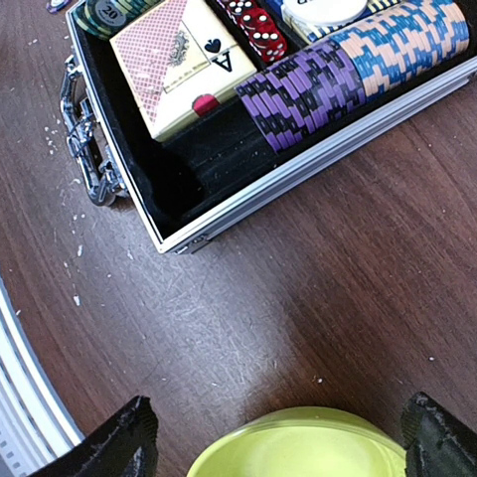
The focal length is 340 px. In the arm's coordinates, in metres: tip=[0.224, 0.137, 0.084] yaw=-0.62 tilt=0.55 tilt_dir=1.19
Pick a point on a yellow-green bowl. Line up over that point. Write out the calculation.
Yellow-green bowl: pixel (296, 441)
Spot straight below the gripper: (300, 358)
Offset right in the image ≈ -0.002 m
Offset up in the image ≈ -0.049 m
Image right, in the arm's axes = (cos(yaw), sin(yaw)) = (cos(-0.62), sin(-0.62)) = (0.814, -0.581)
Image up, in the arm's axes = (-sin(yaw), cos(yaw)) = (0.581, 0.814)
Move = offset right × image right + offset up × image up = -0.002 × (0.814, -0.581) + (-0.049) × (0.581, 0.814) = (-0.030, -0.039) m
Target = tip + move = (0.224, 0.137) + (-0.030, -0.039) = (0.194, 0.098) m
Distance to move = √((-0.030)² + (-0.039)²) = 0.049 m
Lined up before moving (within 0.02 m)? 0.049 ≥ 0.02, so no
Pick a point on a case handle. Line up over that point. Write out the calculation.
Case handle: pixel (104, 184)
Spot straight below the gripper: (300, 358)
Offset right in the image ≈ -0.102 m
Offset up in the image ≈ 0.093 m
Image right, in the arm's axes = (cos(yaw), sin(yaw)) = (cos(-0.62), sin(-0.62)) = (0.814, -0.581)
Image up, in the arm's axes = (-sin(yaw), cos(yaw)) = (0.581, 0.814)
Move = offset right × image right + offset up × image up = -0.102 × (0.814, -0.581) + 0.093 × (0.581, 0.814) = (-0.029, 0.135) m
Target = tip + move = (0.224, 0.137) + (-0.029, 0.135) = (0.195, 0.272) m
Distance to move = √((-0.029)² + 0.135²) = 0.138 m
Lined up before moving (within 0.02 m)? 0.138 ≥ 0.02, so no
